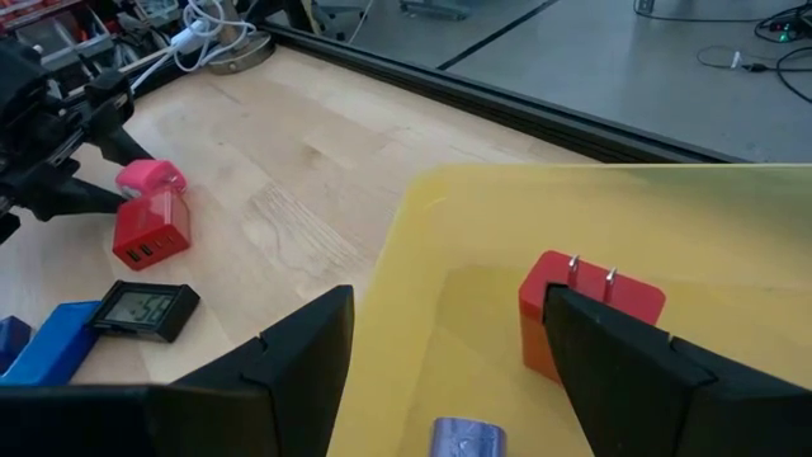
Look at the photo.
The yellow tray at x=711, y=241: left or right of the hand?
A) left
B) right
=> B
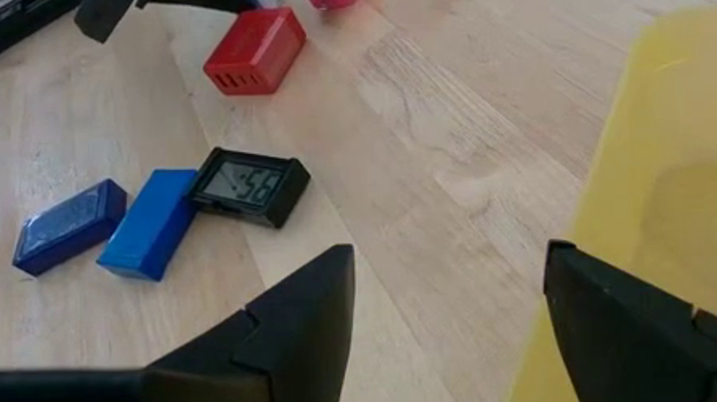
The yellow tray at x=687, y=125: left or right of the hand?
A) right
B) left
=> A
